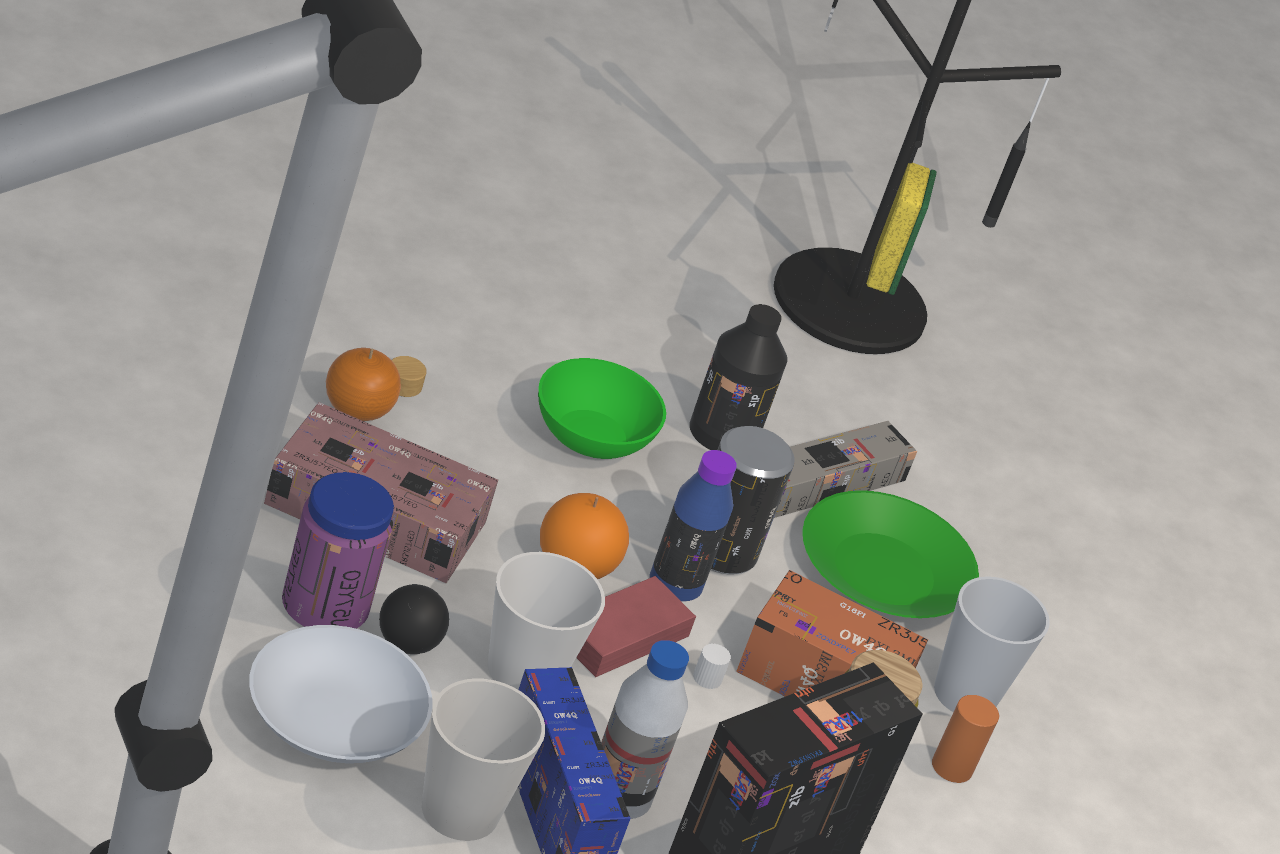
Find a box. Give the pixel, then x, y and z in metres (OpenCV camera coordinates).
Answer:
(409, 473), at (-0.195, 0.039, 2.455)

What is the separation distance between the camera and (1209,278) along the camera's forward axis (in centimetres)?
310.7

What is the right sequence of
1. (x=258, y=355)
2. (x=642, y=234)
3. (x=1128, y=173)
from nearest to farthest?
1. (x=258, y=355)
2. (x=642, y=234)
3. (x=1128, y=173)

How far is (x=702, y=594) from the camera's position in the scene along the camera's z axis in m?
2.511

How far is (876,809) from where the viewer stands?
2.238 meters

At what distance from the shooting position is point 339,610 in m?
2.335

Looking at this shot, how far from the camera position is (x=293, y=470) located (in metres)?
2.425

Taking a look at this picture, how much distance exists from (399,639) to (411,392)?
13.49 inches

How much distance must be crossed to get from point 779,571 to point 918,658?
181 mm

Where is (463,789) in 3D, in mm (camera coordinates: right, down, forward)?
(-132, 272, 2178)

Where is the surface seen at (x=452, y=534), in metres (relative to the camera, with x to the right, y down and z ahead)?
(-0.155, 0.089, 2.410)

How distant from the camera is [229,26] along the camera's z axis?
9.837ft

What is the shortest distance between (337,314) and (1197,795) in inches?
34.87

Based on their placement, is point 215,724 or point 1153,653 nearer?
point 215,724

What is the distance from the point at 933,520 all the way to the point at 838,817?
0.495 m

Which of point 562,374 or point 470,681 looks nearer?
point 470,681

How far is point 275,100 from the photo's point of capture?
1631mm

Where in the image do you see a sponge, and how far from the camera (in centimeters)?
[901,228], 260.0 centimeters

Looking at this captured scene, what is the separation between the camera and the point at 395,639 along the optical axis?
233.5 centimetres
